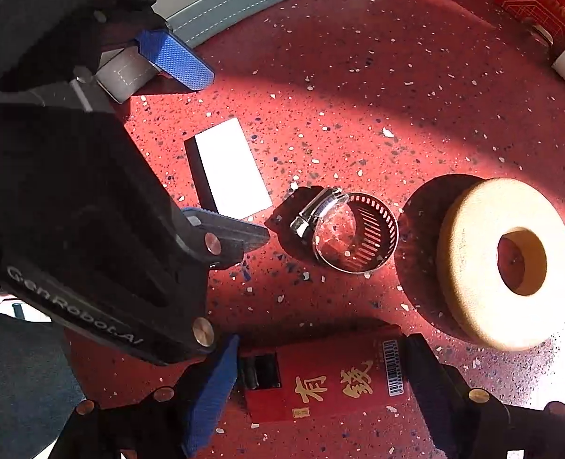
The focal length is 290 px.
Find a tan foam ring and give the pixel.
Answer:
(503, 265)

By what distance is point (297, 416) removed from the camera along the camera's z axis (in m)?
0.10

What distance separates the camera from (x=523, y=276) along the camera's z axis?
0.356ft

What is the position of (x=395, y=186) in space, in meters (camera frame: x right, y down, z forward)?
(0.053, -0.021, 0.129)

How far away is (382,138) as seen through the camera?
137 mm

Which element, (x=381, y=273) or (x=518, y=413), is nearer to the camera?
(x=518, y=413)

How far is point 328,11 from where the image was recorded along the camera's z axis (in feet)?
0.56

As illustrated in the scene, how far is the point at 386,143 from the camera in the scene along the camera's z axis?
0.14 meters

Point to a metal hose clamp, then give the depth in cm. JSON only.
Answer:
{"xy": [348, 232], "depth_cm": 12.6}

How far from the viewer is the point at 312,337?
11.6 cm

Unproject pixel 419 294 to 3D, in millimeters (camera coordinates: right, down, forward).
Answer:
(60, 28, 115)

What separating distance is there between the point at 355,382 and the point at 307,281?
4.7 cm

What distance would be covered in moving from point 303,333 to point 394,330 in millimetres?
38

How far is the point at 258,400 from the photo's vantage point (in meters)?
0.10

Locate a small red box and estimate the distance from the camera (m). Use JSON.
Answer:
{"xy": [324, 378], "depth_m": 0.101}

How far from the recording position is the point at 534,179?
0.398 feet

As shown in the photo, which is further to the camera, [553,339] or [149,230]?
[553,339]

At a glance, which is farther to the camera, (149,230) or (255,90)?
(255,90)

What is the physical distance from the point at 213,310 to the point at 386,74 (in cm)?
16.0

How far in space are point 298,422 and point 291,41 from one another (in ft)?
0.71
